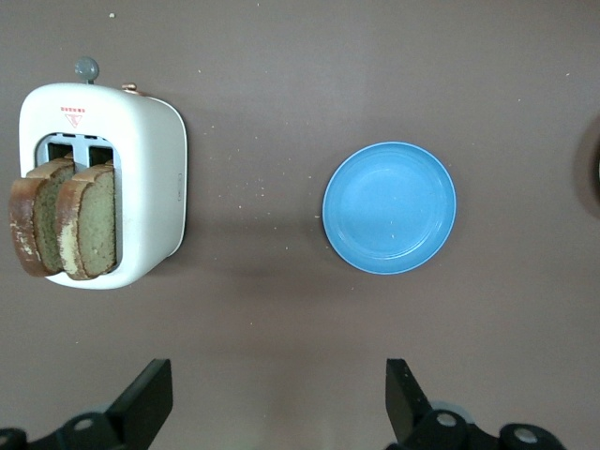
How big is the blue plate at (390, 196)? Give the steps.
Physical size: about 19.8 cm
Edges: (340, 256), (437, 159)
Size in the image = sqrt((437 - 340)^2 + (256 - 159)^2) = 137 px
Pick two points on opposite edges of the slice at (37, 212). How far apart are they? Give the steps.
Physical size: about 10.4 cm
Edges: (30, 273), (44, 164)
Size in the image = sqrt((44 - 30)^2 + (273 - 164)^2) = 110 px
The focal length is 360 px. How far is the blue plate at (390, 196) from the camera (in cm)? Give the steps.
Depth = focal length * physical size / size in the image = 360 * 19.8 / 137 = 52.0 cm
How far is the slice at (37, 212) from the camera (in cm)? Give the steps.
Depth = focal length * physical size / size in the image = 360 * 10.4 / 110 = 34.0 cm
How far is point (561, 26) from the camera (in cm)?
50.4
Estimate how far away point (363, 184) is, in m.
0.54
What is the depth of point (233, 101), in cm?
51.6
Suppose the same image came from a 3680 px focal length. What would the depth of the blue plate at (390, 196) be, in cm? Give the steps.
Depth = focal length * physical size / size in the image = 3680 * 19.8 / 137 = 531.9 cm
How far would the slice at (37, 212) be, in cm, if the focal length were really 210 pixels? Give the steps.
Depth = focal length * physical size / size in the image = 210 * 10.4 / 110 = 19.9 cm
